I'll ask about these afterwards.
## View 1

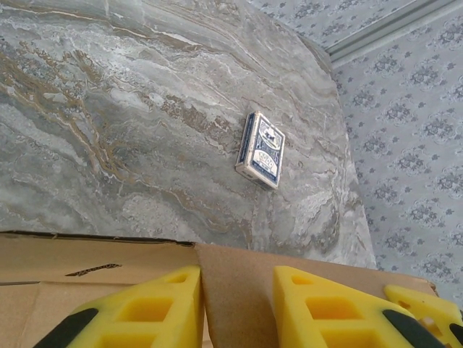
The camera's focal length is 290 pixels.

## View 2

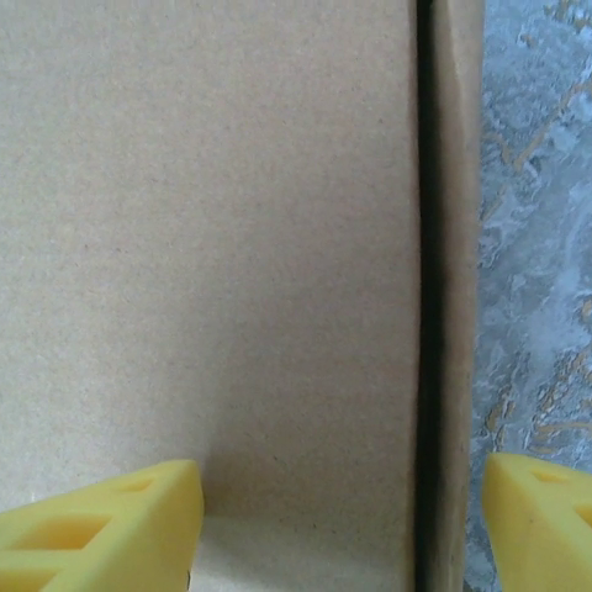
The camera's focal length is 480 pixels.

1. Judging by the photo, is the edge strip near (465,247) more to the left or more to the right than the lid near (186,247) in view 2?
Right
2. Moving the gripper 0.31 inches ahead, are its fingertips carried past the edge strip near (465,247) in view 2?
No
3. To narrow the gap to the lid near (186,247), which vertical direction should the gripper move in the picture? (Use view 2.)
Up
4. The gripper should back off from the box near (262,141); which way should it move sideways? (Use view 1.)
Left
